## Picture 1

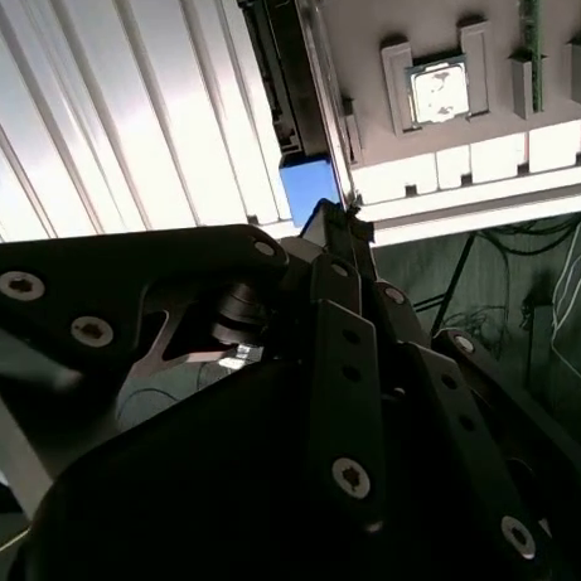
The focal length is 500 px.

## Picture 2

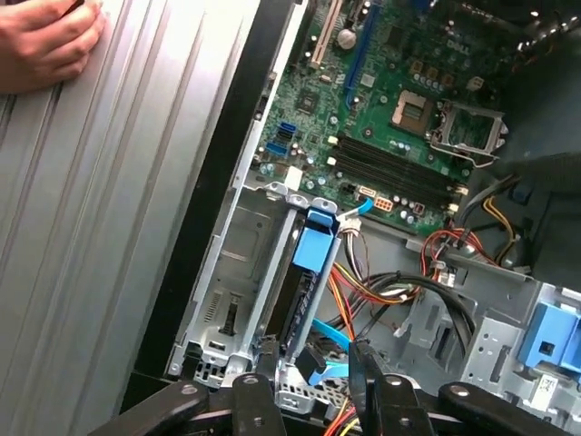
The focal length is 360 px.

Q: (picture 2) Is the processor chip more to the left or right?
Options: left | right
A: right
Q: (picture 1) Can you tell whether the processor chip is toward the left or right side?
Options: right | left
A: right
